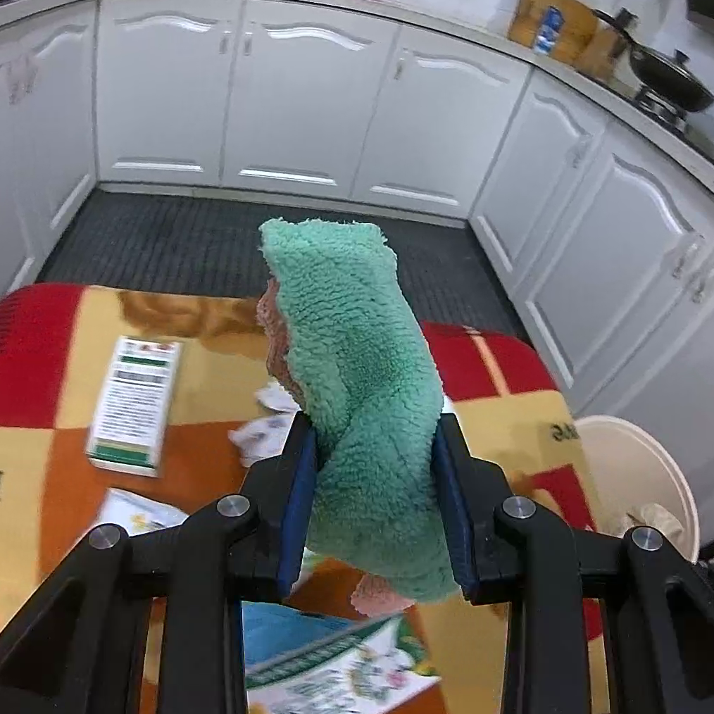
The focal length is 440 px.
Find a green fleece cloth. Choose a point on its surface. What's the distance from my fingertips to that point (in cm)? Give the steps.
Where the fingertips would meet: at (373, 436), depth ≈ 13.1 cm
Green fleece cloth: at (362, 366), depth ≈ 11.2 cm
Ahead = object depth − fingertip depth = 11.2 − 13.1 = -1.9 cm
Right of the fingertips ≈ -0.3 cm
Down from the fingertips ≈ -2.4 cm
Straight-line distance = √(ahead² + right² + down²) = √((-1.9)² + (-0.3)² + (-2.4)²) = 3.1 cm
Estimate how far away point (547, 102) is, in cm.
112.9
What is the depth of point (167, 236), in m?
1.22
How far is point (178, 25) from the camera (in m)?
0.94
